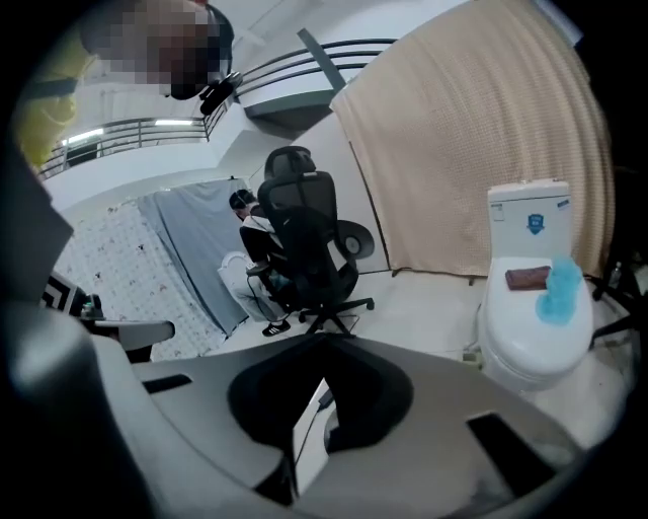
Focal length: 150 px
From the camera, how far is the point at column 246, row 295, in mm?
Maybe 1048 millimetres.
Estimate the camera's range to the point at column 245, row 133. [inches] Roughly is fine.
71 inches.
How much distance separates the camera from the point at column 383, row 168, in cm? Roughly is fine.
It's about 108 centimetres away.
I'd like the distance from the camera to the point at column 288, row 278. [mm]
Roughly 878 millimetres from the viewpoint.
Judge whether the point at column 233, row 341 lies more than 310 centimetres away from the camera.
no
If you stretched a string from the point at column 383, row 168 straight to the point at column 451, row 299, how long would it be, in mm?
Around 1085 millimetres.
